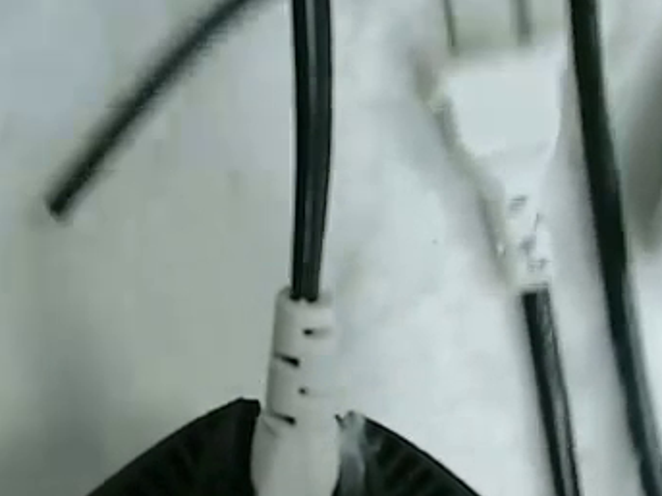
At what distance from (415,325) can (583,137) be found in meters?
0.044

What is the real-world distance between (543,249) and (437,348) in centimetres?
2.5

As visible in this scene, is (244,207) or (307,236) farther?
(244,207)

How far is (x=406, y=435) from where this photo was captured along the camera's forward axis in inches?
5.93

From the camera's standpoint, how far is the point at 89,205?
0.155m

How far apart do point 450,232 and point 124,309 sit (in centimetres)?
5.9

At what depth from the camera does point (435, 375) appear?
0.152m

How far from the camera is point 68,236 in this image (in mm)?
155

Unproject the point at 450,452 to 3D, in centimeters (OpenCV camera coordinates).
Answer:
(2.1, 3.5, 15.0)

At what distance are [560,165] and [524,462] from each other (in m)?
0.052

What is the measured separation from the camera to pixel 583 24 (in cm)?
15.7

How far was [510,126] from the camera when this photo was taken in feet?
0.506

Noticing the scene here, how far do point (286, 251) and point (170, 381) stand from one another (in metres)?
0.030

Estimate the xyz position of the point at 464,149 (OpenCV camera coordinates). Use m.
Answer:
(0.023, -0.017, 0.154)

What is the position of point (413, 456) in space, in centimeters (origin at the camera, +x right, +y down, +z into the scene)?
(1.1, 2.9, 12.0)

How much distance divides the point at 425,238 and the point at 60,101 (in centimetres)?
6.9

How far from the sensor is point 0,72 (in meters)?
0.159

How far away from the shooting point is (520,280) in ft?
0.505

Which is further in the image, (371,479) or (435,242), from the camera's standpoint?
(435,242)

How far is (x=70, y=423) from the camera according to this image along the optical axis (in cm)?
15.0

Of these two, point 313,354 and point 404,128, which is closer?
point 313,354
